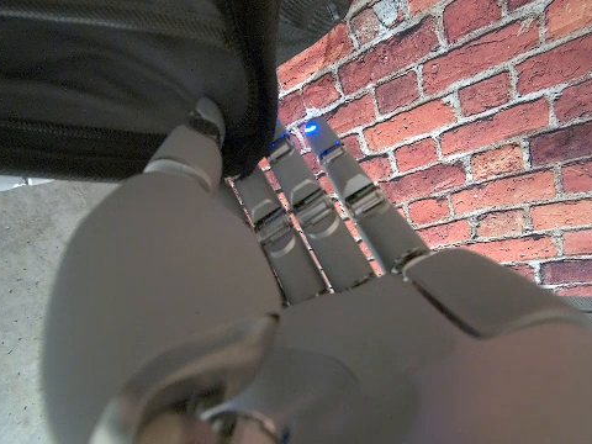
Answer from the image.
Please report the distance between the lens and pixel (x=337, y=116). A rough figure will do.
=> ~66 cm
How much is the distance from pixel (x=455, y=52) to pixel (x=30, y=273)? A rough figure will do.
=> ~113 cm
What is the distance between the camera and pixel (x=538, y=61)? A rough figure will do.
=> ~52 cm
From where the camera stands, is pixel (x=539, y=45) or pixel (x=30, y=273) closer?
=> pixel (x=539, y=45)
